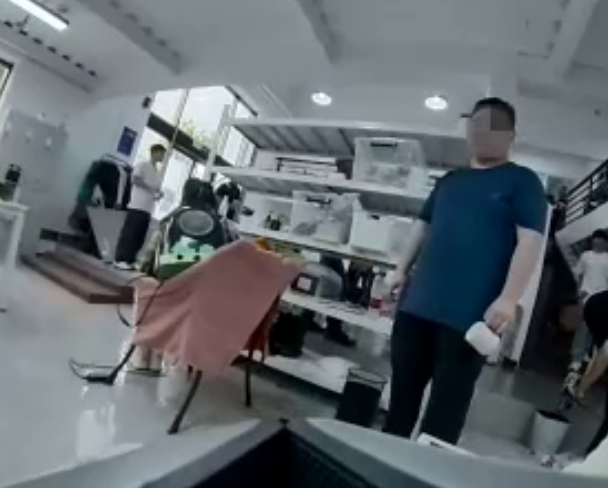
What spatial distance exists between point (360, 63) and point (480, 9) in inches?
42.82

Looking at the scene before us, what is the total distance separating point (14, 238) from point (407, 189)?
8.602 ft

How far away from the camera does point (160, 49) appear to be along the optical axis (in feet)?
10.573

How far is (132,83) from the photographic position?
391.5 cm

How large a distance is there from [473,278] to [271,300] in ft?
2.709

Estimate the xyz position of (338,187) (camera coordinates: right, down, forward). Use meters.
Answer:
(0.227, -0.372, 2.169)

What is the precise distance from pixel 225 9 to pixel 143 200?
7.467 feet

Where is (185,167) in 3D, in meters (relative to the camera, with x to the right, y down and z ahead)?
(-2.120, -1.393, 5.686)

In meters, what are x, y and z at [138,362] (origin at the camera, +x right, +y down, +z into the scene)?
(-0.975, 0.708, 1.769)

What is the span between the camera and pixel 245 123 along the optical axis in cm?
256.1

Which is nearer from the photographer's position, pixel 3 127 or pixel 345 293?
pixel 345 293

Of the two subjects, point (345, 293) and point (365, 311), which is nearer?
point (365, 311)

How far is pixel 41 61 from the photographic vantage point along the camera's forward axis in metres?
3.320

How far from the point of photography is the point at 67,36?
3.111m

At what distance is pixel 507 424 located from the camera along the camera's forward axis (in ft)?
6.816

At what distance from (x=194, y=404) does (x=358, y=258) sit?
1.290 metres

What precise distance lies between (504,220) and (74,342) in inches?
94.59

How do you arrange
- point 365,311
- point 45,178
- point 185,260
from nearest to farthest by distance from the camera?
point 185,260 → point 365,311 → point 45,178

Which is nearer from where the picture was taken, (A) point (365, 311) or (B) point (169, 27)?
(A) point (365, 311)

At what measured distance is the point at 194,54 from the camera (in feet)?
11.038

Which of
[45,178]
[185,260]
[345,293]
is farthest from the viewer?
[45,178]

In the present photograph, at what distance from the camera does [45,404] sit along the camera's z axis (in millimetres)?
1075

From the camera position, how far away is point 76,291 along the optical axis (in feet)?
9.268
